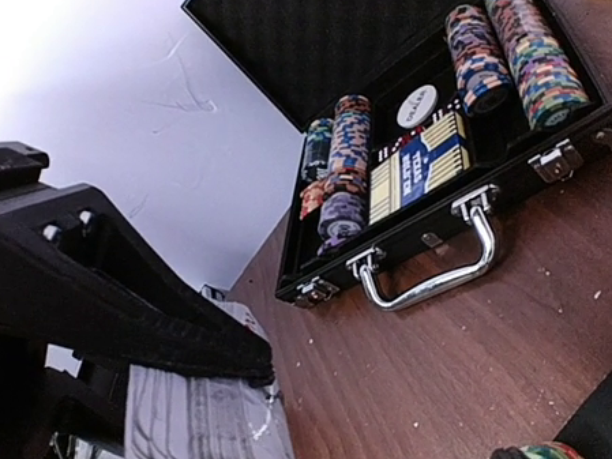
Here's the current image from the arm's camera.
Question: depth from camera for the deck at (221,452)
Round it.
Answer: 0.08 meters

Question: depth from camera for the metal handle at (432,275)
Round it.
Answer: 0.30 meters

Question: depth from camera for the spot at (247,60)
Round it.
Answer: 0.49 meters

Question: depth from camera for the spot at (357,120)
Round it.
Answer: 0.42 meters

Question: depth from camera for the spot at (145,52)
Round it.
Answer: 0.49 meters

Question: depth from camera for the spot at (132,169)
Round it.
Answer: 0.56 meters

